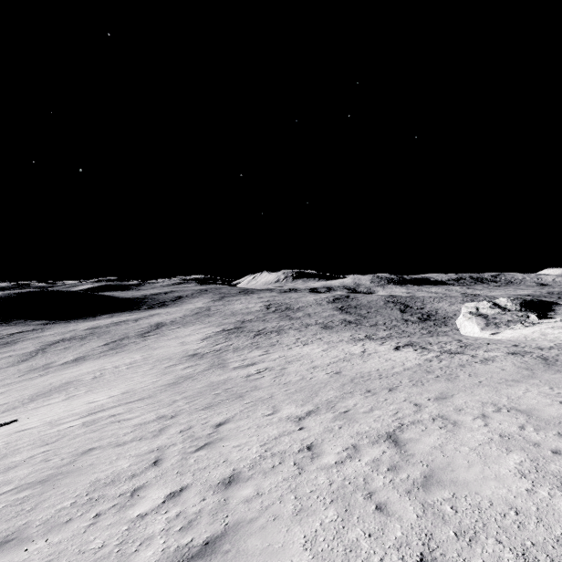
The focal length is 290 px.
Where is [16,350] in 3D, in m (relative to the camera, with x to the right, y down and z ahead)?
(-49.23, 13.26, 54.43)

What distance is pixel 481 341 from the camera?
28.1 metres

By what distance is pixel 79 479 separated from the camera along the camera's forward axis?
7381 millimetres

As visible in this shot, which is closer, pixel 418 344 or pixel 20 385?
pixel 418 344

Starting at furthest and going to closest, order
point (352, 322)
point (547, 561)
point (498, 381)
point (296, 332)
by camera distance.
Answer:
point (352, 322), point (296, 332), point (498, 381), point (547, 561)

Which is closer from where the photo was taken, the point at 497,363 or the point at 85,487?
the point at 85,487

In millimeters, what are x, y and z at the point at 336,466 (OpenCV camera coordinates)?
(1225, 4145, 6467)

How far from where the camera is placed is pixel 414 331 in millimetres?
44734

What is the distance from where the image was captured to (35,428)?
13751mm

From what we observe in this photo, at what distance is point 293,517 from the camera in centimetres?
494

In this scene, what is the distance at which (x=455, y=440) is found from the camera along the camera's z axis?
23.2ft

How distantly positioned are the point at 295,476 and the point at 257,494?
91 cm

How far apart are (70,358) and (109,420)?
1636 inches

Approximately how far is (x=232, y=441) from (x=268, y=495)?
10.5 feet

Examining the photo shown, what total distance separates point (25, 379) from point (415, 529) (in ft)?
158

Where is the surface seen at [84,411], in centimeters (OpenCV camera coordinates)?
(-1048, 705, 1556)

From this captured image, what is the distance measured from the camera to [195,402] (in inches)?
538

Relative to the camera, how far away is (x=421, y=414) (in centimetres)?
900

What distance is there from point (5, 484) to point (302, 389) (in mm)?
10387

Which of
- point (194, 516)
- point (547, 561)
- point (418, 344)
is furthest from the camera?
point (418, 344)

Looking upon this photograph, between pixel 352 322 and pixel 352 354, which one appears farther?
pixel 352 322

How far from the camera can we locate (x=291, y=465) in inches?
265

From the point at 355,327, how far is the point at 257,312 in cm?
3114
